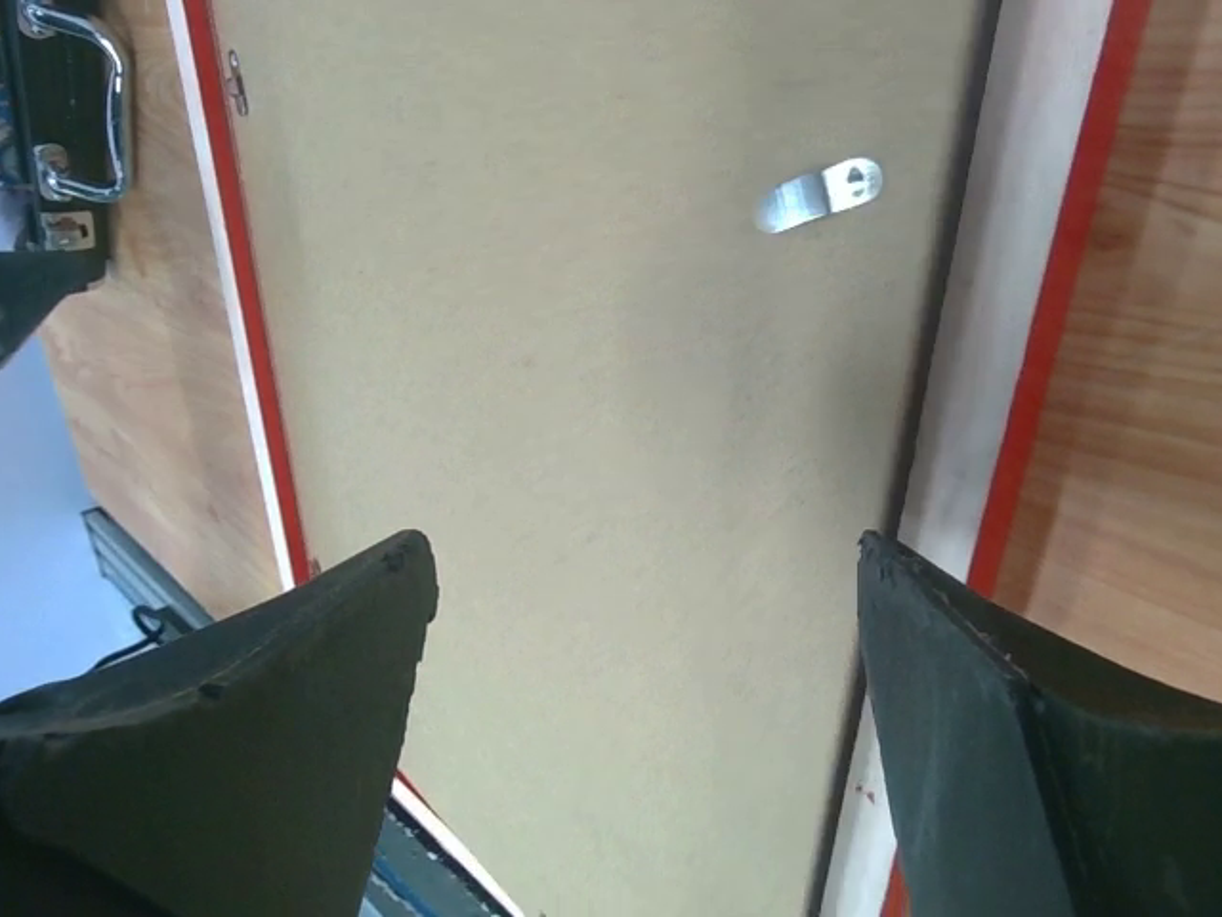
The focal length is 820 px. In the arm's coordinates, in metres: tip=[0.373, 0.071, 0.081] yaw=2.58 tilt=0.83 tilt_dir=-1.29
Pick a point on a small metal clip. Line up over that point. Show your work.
Small metal clip: pixel (835, 190)
Going straight down, the gripper lands at: (804, 460)
Gap right in the image ≈ 0.005 m
Gap up in the image ≈ 0.061 m
Image right, in the arm's axes = (cos(yaw), sin(yaw)) = (cos(2.58), sin(2.58)) = (-0.846, 0.533)
Image up, in the arm's axes = (-sin(yaw), cos(yaw)) = (-0.533, -0.846)
Move = gap right × image right + gap up × image up = 0.005 × (-0.846, 0.533) + 0.061 × (-0.533, -0.846) = (-0.037, -0.049) m
New position = tip + move = (0.373, 0.071) + (-0.037, -0.049) = (0.336, 0.022) m
Distance to move = √((-0.037)² + (-0.049)²) = 0.061 m
Lined up before the move (within 0.02 m)? 0.061 ≥ 0.02, so no
